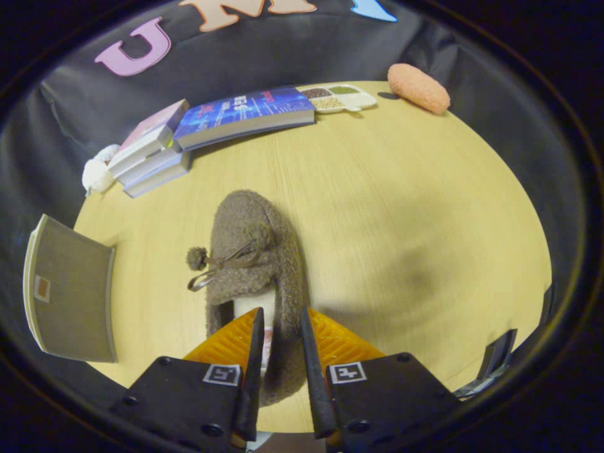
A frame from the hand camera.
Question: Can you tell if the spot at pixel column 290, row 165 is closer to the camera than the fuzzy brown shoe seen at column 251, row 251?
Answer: nope

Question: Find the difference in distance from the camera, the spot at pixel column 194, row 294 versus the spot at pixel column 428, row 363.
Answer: 3.2 in

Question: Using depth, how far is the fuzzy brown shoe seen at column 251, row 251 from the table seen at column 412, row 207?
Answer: 7.8 in

